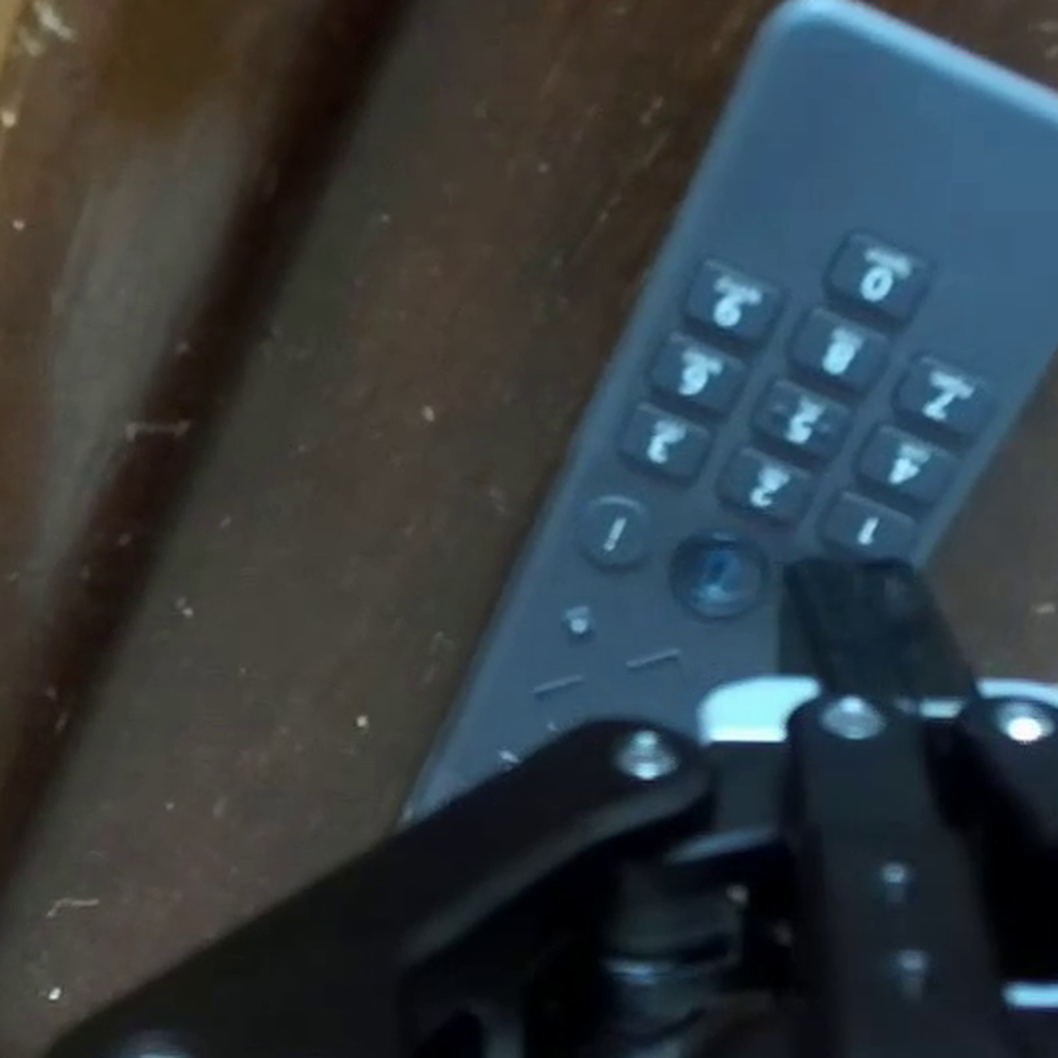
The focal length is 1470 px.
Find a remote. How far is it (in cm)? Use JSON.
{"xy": [918, 199], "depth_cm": 15.8}
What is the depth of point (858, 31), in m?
0.151
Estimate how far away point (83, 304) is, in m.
0.177
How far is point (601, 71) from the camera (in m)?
0.182
